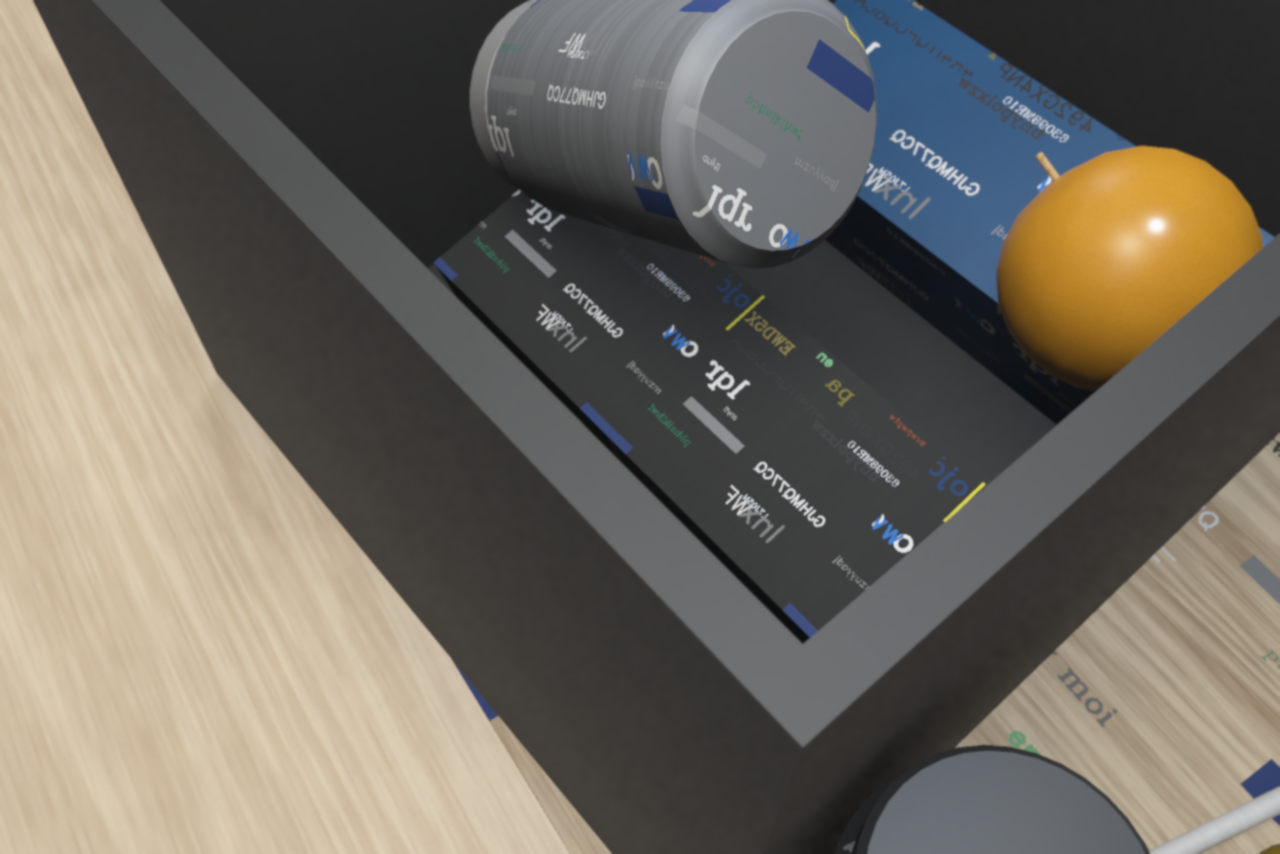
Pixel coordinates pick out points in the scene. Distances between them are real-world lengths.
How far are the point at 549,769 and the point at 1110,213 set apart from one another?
243 millimetres

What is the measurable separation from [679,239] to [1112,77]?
32.3 centimetres

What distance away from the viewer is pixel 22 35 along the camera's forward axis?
0.604 m

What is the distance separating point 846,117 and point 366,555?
239mm

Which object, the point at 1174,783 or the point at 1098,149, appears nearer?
the point at 1174,783

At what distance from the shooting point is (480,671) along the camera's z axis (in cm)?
38.7

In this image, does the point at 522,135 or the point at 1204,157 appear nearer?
the point at 522,135

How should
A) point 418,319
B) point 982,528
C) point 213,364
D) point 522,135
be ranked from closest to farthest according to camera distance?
1. point 982,528
2. point 418,319
3. point 522,135
4. point 213,364

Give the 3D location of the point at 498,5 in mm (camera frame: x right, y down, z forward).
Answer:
(-52, -156, 444)

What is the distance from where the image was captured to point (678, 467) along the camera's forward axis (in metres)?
0.374

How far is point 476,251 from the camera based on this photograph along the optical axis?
1.379 ft

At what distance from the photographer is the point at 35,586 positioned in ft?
1.436

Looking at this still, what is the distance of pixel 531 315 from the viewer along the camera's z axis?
1.331 feet

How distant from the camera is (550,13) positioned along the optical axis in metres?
0.355

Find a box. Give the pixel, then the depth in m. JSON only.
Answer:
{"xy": [713, 405], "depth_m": 0.380}

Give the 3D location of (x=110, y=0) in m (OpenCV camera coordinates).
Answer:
(-0.123, -0.099, 0.277)

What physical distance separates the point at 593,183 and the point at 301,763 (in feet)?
0.717

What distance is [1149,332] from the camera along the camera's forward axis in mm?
343
